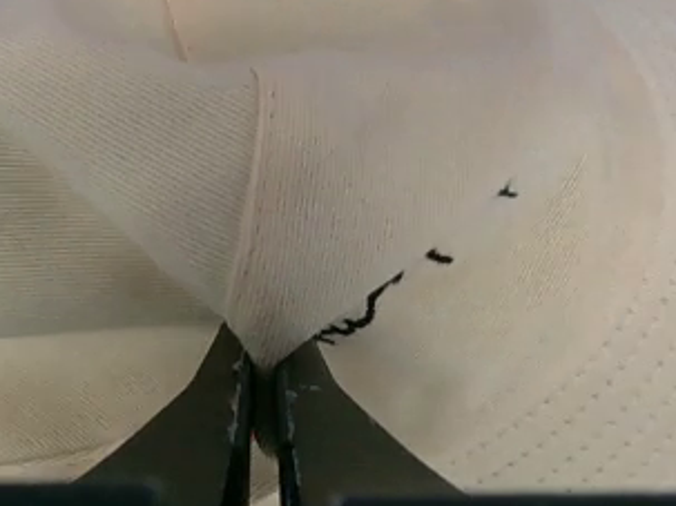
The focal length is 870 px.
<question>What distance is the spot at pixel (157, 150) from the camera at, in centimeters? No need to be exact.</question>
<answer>13 cm.</answer>
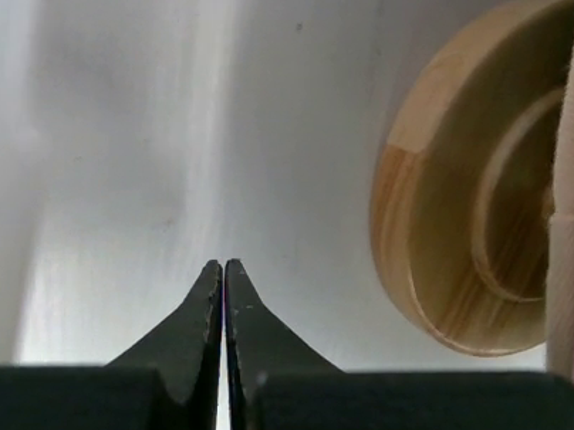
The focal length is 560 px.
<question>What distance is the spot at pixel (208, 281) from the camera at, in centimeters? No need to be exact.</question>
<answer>13 cm.</answer>
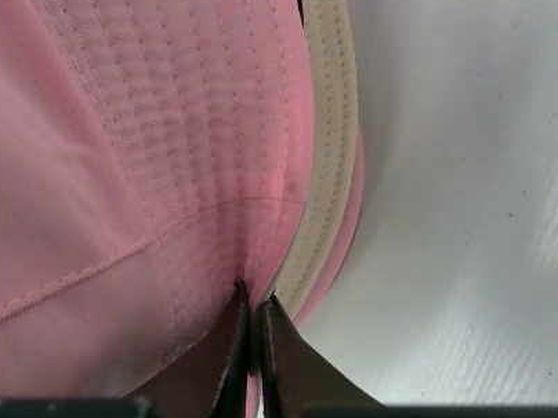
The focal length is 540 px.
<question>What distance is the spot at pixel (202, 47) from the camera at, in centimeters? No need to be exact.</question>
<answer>13 cm.</answer>
